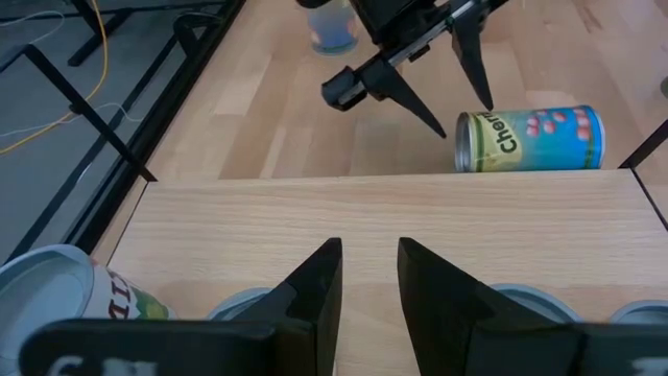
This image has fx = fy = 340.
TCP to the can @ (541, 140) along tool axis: 16.2 centimetres
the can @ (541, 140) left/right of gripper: right
